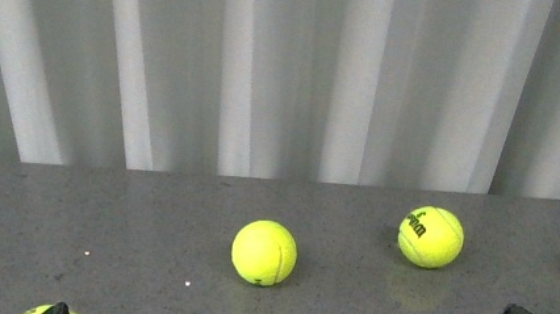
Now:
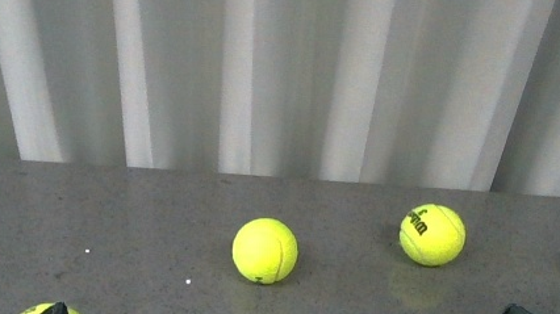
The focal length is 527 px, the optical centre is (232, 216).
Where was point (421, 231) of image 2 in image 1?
[419, 234]
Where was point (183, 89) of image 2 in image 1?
[182, 92]
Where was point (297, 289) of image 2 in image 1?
[296, 291]
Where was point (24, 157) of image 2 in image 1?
[24, 159]
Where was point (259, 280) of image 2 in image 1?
[258, 282]
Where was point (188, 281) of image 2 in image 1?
[187, 283]
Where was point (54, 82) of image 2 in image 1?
[54, 84]
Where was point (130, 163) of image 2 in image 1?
[130, 165]
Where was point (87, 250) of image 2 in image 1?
[87, 252]
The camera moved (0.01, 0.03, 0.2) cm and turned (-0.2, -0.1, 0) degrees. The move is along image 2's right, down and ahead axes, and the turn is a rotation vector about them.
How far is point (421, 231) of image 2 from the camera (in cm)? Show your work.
Same point in image 1: (419, 234)
Lens distortion: small
With the camera's turn undone = (419, 234) rotated by (0.2, 0.1, 0) degrees = (420, 232)
Shift in x = 420 - 421 = -1 px, too small to triangulate
Estimated depth ≈ 57.7 cm
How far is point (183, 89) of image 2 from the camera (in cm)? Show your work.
Same point in image 1: (182, 92)
Lens distortion: small
With the camera's turn undone = (182, 92) rotated by (0.2, 0.1, 0) degrees = (183, 90)
Shift in y = 90 - 89 = 1 px, too small to triangulate
Estimated depth ≈ 72.7 cm
